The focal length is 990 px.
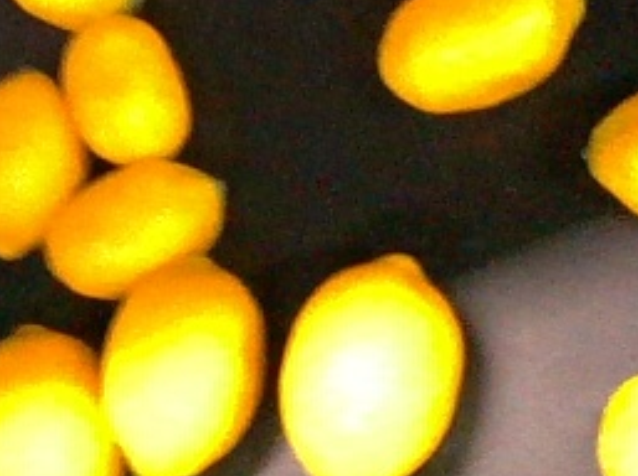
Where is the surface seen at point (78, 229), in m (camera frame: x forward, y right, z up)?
(0.441, -0.109, 0.004)

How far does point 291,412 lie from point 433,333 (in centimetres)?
6.1

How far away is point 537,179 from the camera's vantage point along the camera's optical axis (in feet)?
1.386

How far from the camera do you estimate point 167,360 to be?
39.7 centimetres

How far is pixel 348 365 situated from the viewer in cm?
37.3

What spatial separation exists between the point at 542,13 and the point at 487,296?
0.116 metres

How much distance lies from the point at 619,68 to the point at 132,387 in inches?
9.44

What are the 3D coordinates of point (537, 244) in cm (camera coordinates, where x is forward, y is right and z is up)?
(41.4, 8.6, -0.2)

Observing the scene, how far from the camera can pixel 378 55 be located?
0.441 meters

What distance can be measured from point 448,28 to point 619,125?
0.077 m

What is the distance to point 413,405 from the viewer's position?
371mm

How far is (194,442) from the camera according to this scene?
393 mm

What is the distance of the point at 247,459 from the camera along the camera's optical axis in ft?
1.384

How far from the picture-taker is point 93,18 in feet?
1.627

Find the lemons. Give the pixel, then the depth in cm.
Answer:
(371,378), 37.0 cm
